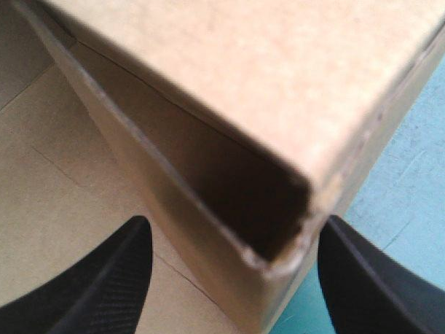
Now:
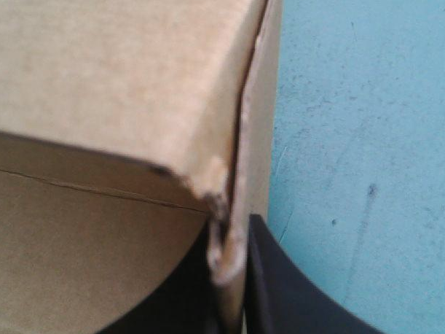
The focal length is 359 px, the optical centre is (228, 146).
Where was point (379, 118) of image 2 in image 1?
out of view
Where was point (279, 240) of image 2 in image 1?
[384, 246]
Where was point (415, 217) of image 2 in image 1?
out of view
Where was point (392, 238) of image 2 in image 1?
out of view
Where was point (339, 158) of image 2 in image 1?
out of view
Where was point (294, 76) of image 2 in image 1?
out of view
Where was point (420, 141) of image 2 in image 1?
out of view
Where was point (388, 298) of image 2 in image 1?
out of view
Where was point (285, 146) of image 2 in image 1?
[422, 150]
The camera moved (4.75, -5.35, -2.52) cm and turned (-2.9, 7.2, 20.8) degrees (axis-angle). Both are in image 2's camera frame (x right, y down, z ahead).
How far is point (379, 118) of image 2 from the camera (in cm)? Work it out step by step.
In image 1: out of view, so can't triangulate
Estimated depth ≈ 29.0 cm
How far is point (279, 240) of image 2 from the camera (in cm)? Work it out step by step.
In image 1: (384, 246)
Lens distortion: small
With the camera's turn undone = (384, 246) rotated by (2.9, -7.2, -20.8) degrees = (353, 172)
Disparity in x = 353 − 279 = 74 px
Pixels from centre = 353 − 228 = 125 px
Depth = (focal length × move right − pixels from centre × move ahead) ÷ disparity = (359 × 4.75 − 125 × (-2.52)) ÷ 74 = (1705.25 − (-315)) ÷ 74 = 2020.25 ÷ 74 = 27.3 cm
